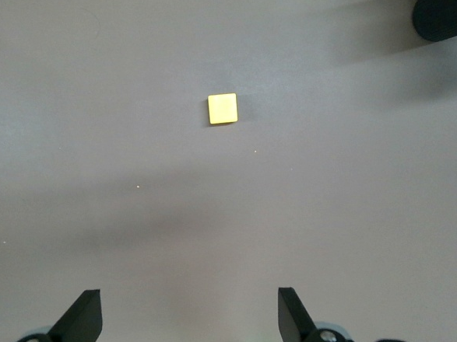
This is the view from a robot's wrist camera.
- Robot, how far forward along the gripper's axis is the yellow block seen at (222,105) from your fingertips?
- about 39.8 cm
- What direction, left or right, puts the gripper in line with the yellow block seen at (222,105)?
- right
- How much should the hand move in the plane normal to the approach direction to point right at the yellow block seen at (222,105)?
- right 3.7 cm, up 15.8 cm
